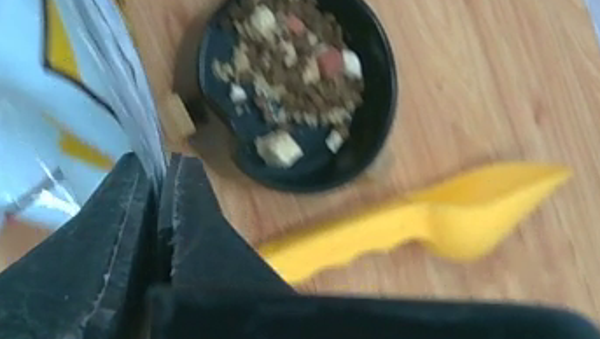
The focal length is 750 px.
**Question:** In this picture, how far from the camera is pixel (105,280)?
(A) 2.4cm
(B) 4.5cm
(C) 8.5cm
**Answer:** C

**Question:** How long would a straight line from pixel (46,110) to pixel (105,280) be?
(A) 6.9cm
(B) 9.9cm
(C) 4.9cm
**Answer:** B

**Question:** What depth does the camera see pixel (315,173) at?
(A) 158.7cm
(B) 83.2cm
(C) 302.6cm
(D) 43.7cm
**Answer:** D

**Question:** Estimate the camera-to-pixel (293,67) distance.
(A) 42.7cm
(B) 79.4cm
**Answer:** A

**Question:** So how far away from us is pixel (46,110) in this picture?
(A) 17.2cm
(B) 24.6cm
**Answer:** A

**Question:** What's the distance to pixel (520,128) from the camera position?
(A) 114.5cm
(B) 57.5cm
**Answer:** B

